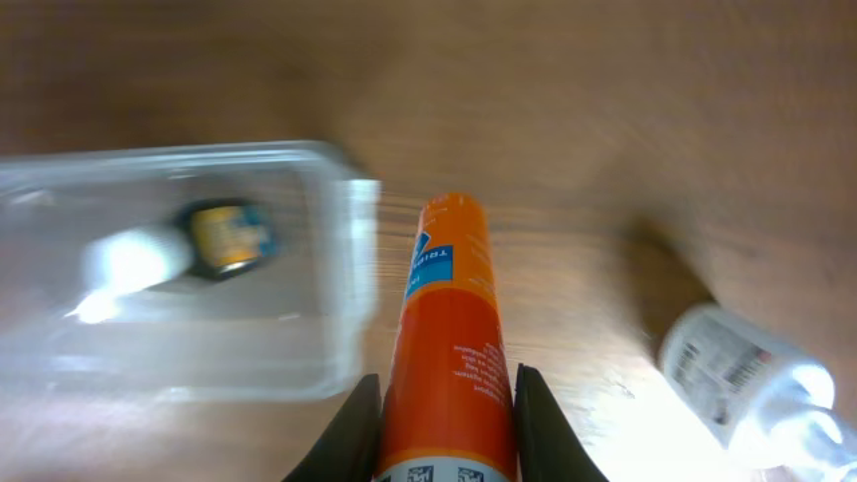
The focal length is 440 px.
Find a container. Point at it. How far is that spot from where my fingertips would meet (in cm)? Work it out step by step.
Where the fingertips would meet: pixel (423, 398), depth ~ 9.5 cm
Container: pixel (248, 336), depth ~ 34.4 cm
Ahead = object depth - fingertip depth = 34.4 - 9.5 = 24.9 cm
Right of the fingertips ~ -14.0 cm
Down from the fingertips ~ 4.3 cm
Distance = sqrt(ahead**2 + right**2 + down**2) = sqrt(24.9**2 + (-14.0)**2 + 4.3**2) = 28.9 cm
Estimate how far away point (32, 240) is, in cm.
35.7
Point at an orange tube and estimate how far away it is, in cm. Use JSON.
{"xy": [447, 437], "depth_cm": 6.9}
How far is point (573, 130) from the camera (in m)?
0.293
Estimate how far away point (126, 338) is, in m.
0.359
